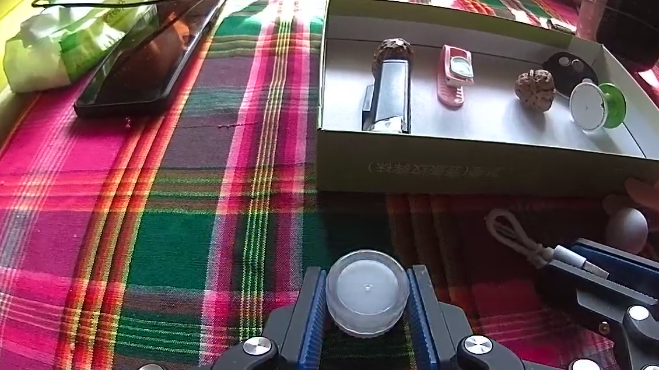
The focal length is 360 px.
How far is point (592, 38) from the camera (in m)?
0.299
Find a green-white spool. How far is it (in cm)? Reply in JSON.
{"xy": [596, 104], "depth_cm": 19.8}
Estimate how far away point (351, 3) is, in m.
0.228
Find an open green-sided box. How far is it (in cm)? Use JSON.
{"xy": [483, 171], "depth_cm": 15.2}
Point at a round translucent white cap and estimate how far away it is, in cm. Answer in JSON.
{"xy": [367, 299], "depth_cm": 10.9}
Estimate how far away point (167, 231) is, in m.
0.139
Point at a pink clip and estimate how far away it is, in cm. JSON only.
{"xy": [456, 75], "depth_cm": 19.7}
